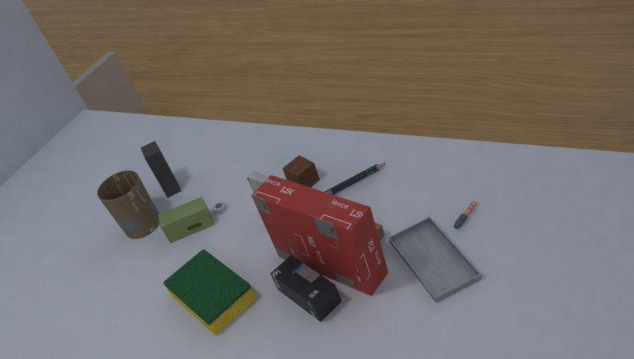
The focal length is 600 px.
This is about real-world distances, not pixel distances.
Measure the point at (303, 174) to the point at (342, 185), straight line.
61 mm.
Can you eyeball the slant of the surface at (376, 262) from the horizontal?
90 deg.
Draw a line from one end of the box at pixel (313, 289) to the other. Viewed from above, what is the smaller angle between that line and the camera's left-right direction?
47 deg.
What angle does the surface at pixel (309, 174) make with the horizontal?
90 deg.
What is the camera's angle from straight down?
50 deg.
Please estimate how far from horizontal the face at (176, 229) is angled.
90 deg.
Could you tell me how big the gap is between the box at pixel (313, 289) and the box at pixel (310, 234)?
9 mm.
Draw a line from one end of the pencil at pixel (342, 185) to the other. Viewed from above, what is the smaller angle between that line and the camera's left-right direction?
26 deg.
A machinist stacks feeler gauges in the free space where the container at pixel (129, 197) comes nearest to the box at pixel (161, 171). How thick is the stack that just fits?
30 mm.
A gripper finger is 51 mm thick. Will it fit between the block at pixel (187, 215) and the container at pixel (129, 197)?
No.
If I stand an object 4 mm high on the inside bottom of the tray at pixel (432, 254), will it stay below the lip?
Yes.
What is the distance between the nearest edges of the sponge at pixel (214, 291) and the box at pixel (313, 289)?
30 mm.
